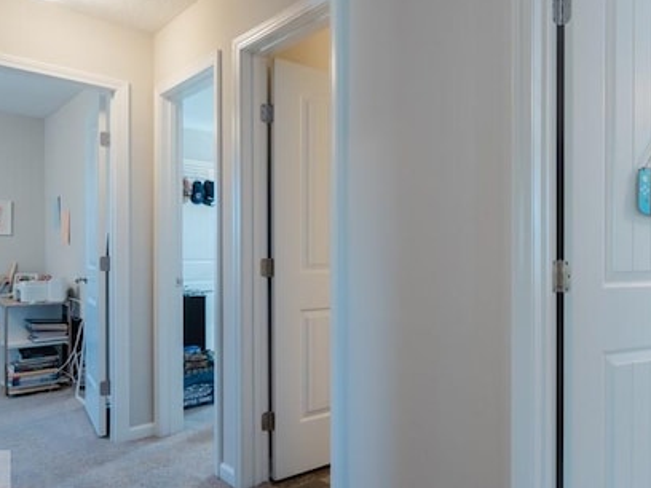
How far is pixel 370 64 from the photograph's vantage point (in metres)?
1.88

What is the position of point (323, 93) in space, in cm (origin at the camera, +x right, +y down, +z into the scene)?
(0, -75, 275)

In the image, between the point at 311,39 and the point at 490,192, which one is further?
the point at 311,39

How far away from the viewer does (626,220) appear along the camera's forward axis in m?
1.48

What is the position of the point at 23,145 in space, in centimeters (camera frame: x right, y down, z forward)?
(-292, -95, 562)

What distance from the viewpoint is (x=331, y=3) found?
2028 millimetres

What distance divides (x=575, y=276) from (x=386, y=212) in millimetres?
647

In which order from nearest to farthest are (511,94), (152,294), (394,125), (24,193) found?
(511,94), (394,125), (152,294), (24,193)

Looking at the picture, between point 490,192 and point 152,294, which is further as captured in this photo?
point 152,294

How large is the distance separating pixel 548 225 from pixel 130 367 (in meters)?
2.62

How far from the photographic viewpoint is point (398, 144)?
177cm

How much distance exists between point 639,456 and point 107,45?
3.24m

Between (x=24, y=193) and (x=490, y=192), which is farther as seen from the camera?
(x=24, y=193)

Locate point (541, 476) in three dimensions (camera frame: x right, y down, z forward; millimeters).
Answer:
(564, 606, 1358)

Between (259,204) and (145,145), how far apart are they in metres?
1.14

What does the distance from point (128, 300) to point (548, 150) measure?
2571 mm

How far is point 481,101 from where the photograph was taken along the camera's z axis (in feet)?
4.94

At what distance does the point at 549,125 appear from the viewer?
1395 millimetres

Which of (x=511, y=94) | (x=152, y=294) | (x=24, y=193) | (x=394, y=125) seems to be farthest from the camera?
(x=24, y=193)

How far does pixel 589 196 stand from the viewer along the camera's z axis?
56.1 inches

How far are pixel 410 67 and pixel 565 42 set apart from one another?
0.48 meters

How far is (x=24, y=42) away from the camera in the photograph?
2966mm

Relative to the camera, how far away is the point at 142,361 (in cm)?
329
